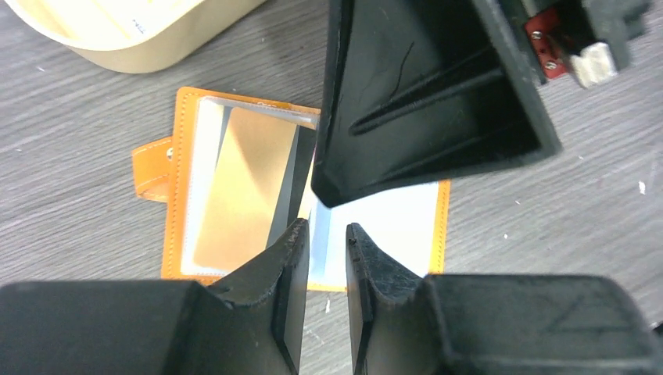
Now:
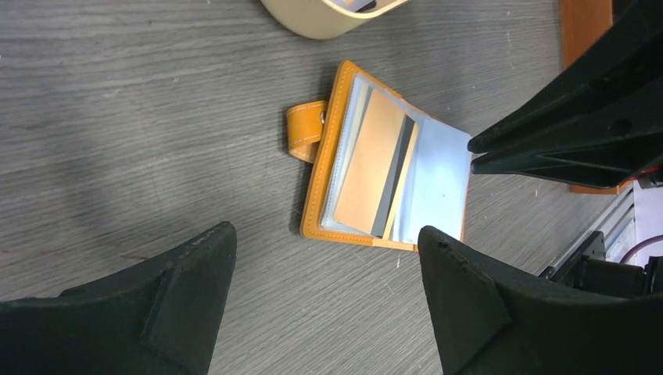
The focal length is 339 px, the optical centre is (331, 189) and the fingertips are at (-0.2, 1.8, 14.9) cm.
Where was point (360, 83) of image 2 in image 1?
[212, 106]
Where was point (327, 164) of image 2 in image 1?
[181, 201]
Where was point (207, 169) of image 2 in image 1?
[60, 224]
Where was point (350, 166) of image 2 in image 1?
[211, 197]
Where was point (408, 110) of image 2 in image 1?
[304, 119]
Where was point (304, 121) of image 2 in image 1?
[147, 162]
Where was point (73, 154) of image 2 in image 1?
out of view
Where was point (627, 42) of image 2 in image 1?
out of view
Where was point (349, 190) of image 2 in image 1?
[213, 224]
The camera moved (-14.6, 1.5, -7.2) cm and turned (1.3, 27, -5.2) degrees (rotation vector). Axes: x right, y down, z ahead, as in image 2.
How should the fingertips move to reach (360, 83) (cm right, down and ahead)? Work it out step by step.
Match in image 1: (212, 106)
Lens distortion: small
With the camera's turn undone = (212, 106) rotated by (-1.3, -27, 5.2) degrees = (-9, 63)
Parallax in x = -9 - 360 = -369 px
Pixels from centre = -9 - 331 = -340 px
Depth = (focal length * move right - pixels from centre * move ahead) / parallax = (339 * (-14.6) - (-340) * (-7.2)) / (-369) = (-4949.4 - 2448) / (-369) = -7397.4 / (-369) = 20.0 cm
Right of the camera = (x - centre x) * depth / focal length = (360 - 331) * 20.0 / 339 = 1.7 cm
Down from the camera = (y - centre y) * depth / focal length = (83 - 189) * 20.0 / 339 = -6.3 cm
From the fingertips = (right, down, depth) - fingertips = (1.7, -6.3, 20.0) - (-0.2, 1.8, 14.9) = (1.9, -8.1, 5.1) cm
If I closed now, would that point be between the fingertips? no
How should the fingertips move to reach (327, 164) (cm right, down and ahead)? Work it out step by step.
Match in image 1: (181, 201)
Lens distortion: small
With the camera's turn undone = (181, 201) rotated by (-1.3, -27, 5.2) degrees = (-87, 187)
Parallax in x = -87 - 327 = -414 px
Pixels from centre = -87 - 331 = -418 px
Depth = (focal length * move right - pixels from centre * move ahead) / parallax = (339 * (-14.6) - (-418) * (-7.2)) / (-414) = (-4949.4 - 3009.6) / (-414) = -7959 / (-414) = 19.2 cm
Right of the camera = (x - centre x) * depth / focal length = (327 - 331) * 19.2 / 339 = -0.2 cm
Down from the camera = (y - centre y) * depth / focal length = (164 - 189) * 19.2 / 339 = -1.4 cm
From the fingertips = (right, down, depth) - fingertips = (-0.2, -1.4, 19.2) - (-0.2, 1.8, 14.9) = (0.0, -3.2, 4.3) cm
If I closed now, would that point be between the fingertips? no
